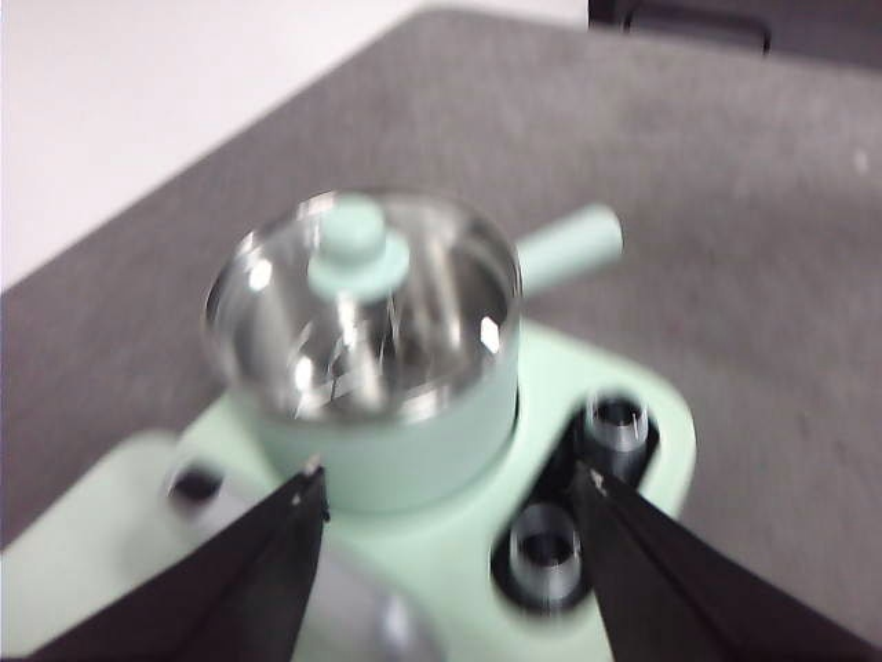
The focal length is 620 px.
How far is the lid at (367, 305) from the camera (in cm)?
31.6
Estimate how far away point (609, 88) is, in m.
0.739
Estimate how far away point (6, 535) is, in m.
0.395
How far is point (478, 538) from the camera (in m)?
0.312
